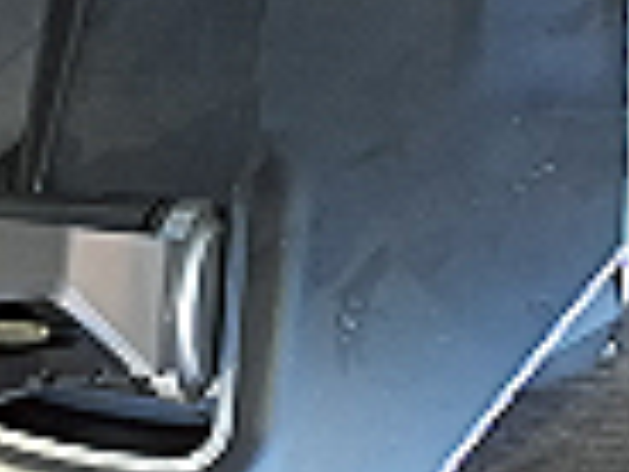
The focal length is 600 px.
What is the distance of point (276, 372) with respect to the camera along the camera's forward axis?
38.8 cm

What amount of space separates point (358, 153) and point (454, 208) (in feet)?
0.232

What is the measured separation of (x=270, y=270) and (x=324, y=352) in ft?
0.211

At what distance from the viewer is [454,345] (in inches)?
15.14

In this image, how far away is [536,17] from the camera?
41.2cm

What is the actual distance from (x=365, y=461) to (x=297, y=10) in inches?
12.28

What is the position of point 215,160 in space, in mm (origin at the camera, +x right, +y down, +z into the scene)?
(-74, -56, 438)

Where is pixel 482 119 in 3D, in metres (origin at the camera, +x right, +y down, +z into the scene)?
(0.104, -0.074, 0.406)

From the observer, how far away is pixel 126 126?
18.09 inches

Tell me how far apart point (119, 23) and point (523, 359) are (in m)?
0.388

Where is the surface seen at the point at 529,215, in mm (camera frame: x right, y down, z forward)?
(129, -12, 394)

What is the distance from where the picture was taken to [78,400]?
41.6 cm

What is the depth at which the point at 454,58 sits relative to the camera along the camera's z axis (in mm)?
414

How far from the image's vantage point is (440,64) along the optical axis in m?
0.415

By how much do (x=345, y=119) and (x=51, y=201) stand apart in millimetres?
203

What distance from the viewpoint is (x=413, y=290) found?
1.287ft

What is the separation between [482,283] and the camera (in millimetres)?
390

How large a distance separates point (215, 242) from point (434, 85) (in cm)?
17.9
